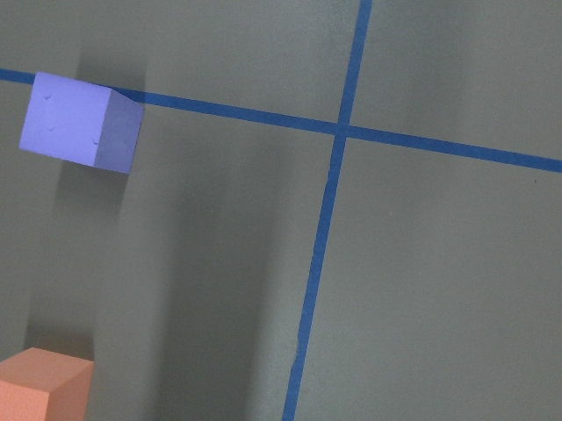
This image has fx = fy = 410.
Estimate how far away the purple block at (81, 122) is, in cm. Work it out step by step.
Physical size ≈ 6.0 cm
Edges: (73, 161), (91, 83)
Size in pixels = √((91 - 73)² + (161 - 83)²) = 80 px
Depth = focal length × physical size / size in pixels = 410 × 6.0 / 80 = 30.8 cm
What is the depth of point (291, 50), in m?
0.351
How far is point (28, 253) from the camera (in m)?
0.366
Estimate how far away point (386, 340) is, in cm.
34.5
